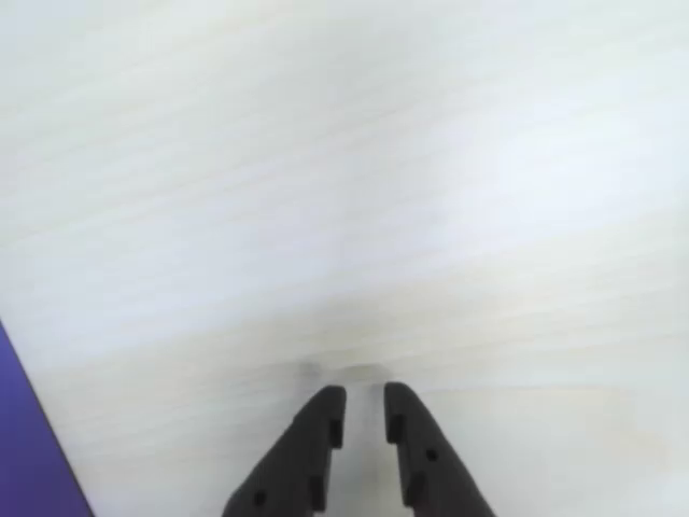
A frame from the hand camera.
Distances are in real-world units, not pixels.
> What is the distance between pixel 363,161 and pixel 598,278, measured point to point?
Approx. 85 mm.
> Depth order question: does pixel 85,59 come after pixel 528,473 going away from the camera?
Yes.
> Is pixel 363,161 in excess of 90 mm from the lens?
Yes.
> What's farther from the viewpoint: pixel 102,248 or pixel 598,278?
Pixel 102,248.
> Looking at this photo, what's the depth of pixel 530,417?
Approx. 121 mm.
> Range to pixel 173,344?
Approx. 143 mm.
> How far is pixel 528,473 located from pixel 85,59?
Approx. 220 mm.
